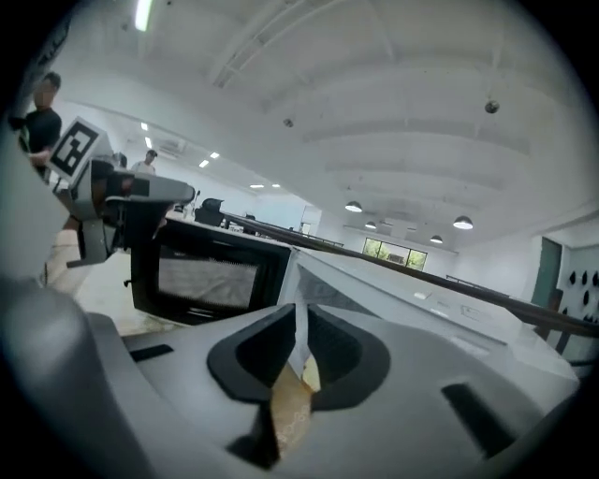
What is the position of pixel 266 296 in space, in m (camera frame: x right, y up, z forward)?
(-0.081, -0.144, 0.321)

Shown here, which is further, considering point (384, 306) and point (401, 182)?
point (401, 182)

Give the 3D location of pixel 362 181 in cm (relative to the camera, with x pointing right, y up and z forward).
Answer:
(235.4, 208.5, 484.6)

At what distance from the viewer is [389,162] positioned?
11.211 feet

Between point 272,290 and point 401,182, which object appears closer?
point 272,290

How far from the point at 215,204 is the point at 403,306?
6.019 feet

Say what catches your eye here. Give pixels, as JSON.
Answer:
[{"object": "food", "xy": [309, 377]}]

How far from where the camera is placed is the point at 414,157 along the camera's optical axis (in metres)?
2.82

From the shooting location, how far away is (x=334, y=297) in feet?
1.41

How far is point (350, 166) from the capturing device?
4.33 meters

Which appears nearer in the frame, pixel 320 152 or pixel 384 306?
pixel 384 306

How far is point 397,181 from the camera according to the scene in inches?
158.97

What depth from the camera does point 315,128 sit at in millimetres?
3212

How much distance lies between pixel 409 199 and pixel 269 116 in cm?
558.1

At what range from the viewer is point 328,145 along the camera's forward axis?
3749mm

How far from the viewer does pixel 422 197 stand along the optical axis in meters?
4.10

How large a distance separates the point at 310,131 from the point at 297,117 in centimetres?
57.7

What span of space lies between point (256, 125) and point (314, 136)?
62.88 inches
